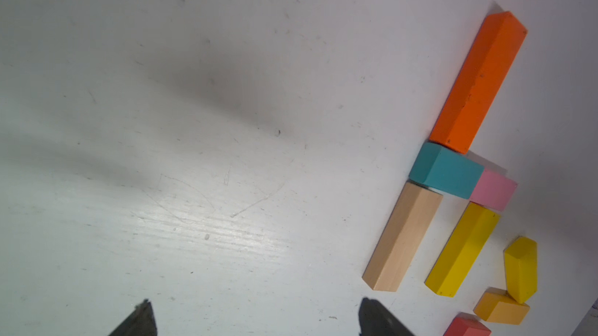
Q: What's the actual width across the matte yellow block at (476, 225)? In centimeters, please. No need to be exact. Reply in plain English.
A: Edge to edge, the matte yellow block at (476, 225) spans 3 cm.
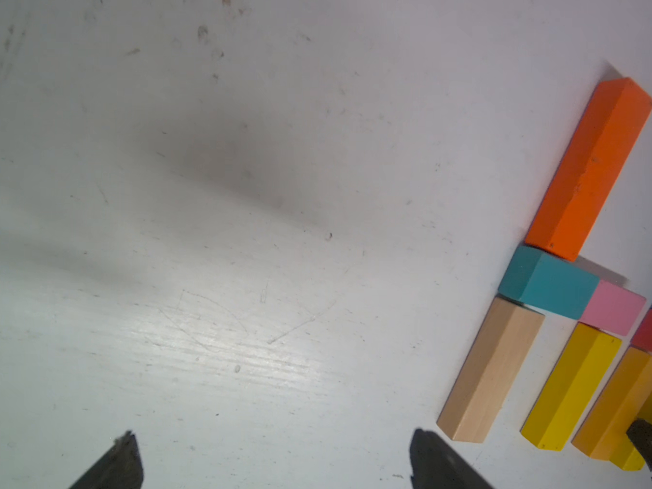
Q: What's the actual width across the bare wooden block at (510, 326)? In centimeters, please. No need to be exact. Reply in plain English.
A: Edge to edge, the bare wooden block at (510, 326) spans 3 cm.
